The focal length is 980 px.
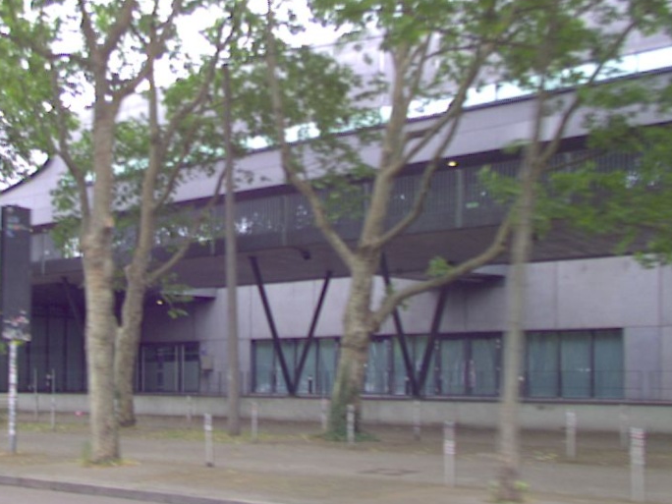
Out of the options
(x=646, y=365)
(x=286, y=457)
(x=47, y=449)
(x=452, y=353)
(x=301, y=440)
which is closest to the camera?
(x=286, y=457)

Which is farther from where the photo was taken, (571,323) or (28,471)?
(571,323)

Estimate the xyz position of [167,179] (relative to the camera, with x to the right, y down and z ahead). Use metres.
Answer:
(-4.87, -2.05, 28.12)

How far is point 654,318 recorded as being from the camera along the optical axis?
37076 millimetres

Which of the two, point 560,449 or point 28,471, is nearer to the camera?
point 28,471

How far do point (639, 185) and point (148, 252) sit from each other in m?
12.7

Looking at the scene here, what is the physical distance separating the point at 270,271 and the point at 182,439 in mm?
15505

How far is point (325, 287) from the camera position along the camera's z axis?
45123 mm

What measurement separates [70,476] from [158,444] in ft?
20.9

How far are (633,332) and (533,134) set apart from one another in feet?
86.6

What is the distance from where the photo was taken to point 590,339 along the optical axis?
1521 inches

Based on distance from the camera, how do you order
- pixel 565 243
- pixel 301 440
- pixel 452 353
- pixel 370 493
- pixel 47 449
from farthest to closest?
pixel 452 353, pixel 565 243, pixel 301 440, pixel 47 449, pixel 370 493

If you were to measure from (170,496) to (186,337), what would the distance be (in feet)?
121

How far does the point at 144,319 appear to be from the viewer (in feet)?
168

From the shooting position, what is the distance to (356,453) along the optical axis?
19.2 meters

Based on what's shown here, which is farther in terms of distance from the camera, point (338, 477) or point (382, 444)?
point (382, 444)

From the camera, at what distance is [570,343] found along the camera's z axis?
39040 millimetres

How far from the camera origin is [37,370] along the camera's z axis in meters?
48.9

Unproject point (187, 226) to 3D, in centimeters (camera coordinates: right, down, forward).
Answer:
(-447, -75, 2917)

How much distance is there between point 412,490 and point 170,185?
603 inches

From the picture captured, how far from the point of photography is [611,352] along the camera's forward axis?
3814 cm

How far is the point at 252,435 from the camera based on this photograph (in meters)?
24.0

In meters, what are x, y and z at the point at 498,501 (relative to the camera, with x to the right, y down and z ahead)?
(1.92, 2.92, 11.95)
